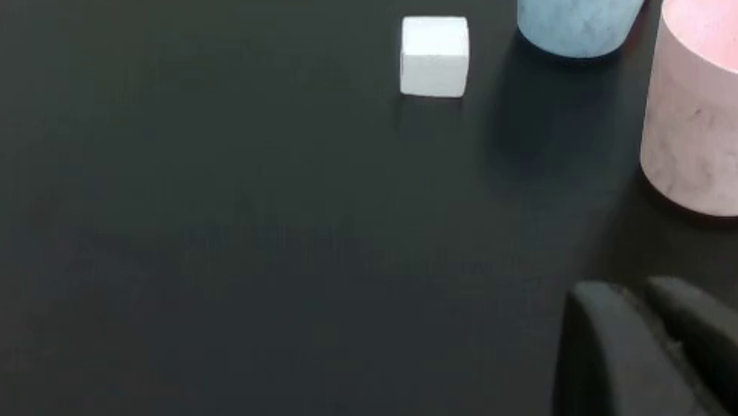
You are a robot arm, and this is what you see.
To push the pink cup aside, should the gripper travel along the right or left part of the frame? Right
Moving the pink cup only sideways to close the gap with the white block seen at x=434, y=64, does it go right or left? Left
